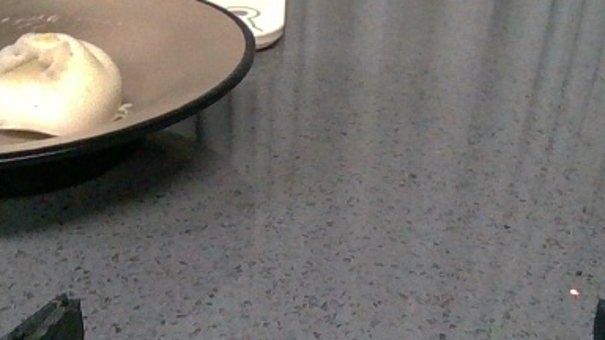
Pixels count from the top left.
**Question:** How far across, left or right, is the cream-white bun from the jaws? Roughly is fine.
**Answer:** left by 0.10 m

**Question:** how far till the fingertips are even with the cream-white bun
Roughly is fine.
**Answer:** about 0.16 m

